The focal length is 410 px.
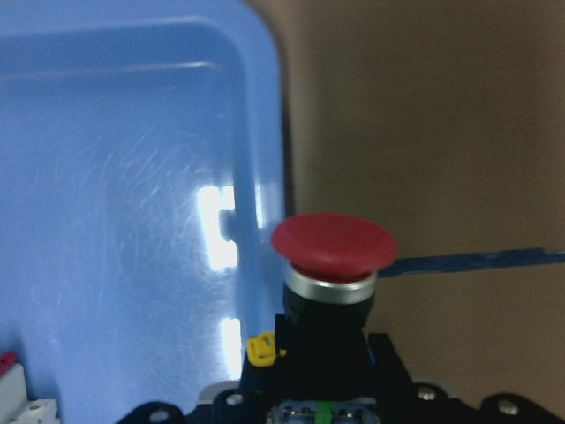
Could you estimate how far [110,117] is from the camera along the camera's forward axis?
0.206 metres

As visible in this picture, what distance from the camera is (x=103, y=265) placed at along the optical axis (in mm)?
221

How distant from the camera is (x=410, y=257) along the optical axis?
0.224 metres

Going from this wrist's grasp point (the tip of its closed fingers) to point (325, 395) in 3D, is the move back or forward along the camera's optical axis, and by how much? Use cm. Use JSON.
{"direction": "back", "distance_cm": 3.6}

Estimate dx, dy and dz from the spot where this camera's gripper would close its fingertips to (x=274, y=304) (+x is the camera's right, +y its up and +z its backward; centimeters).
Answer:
(-1.8, 1.4, -3.4)

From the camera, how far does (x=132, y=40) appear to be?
0.592 ft

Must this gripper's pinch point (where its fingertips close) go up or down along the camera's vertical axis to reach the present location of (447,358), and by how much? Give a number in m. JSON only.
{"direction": "down", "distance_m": 0.026}

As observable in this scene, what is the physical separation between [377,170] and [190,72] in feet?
0.349

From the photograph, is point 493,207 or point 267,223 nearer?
point 267,223

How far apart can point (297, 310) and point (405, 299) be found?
0.121 m

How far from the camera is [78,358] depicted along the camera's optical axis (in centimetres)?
23.1

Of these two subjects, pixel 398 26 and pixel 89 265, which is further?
pixel 89 265

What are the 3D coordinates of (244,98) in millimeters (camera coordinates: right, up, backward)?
(-18, 51, -181)

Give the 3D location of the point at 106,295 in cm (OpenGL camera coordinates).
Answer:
(-9.8, -4.5, -22.4)

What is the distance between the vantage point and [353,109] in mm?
208

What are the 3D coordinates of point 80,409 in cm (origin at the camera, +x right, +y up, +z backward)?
(-11.9, -11.4, -23.7)

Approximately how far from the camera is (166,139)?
208 millimetres

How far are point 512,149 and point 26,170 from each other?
0.252 meters

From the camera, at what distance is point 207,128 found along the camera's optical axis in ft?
0.679

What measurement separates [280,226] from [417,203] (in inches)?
4.51

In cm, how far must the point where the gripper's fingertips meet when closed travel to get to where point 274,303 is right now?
4.1

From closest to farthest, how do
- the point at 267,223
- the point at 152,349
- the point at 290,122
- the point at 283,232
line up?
the point at 283,232 → the point at 267,223 → the point at 290,122 → the point at 152,349

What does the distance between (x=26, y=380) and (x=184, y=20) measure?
8.46 inches

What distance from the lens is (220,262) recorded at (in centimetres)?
22.0

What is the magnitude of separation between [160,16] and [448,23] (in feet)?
0.446

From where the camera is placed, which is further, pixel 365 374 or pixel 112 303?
pixel 112 303

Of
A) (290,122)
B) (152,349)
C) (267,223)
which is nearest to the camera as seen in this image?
(267,223)
